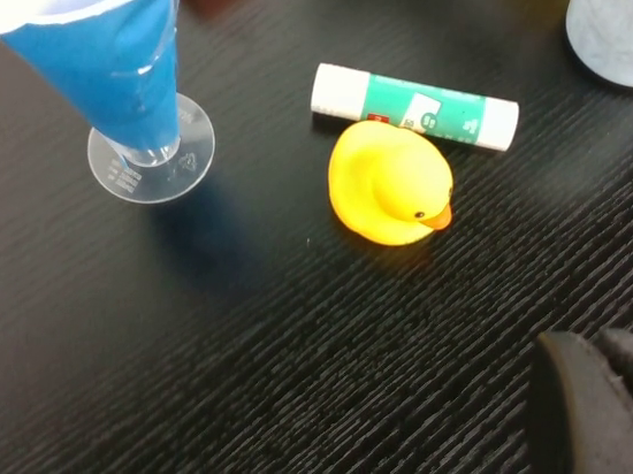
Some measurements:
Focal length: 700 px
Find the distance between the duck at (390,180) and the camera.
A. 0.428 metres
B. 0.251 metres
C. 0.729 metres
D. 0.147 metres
B

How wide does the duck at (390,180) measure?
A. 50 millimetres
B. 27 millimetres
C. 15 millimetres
A

